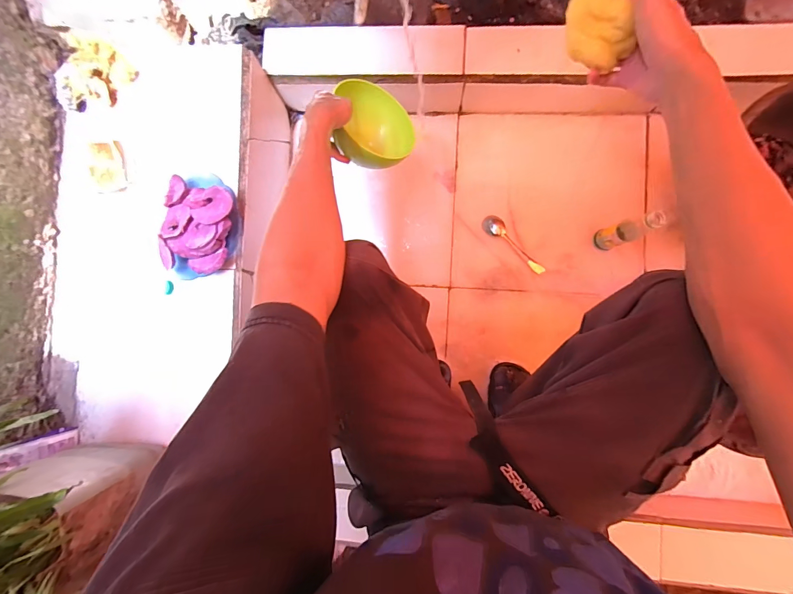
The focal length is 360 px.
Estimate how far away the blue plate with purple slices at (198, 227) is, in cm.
59.3
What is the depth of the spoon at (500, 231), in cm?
76.3
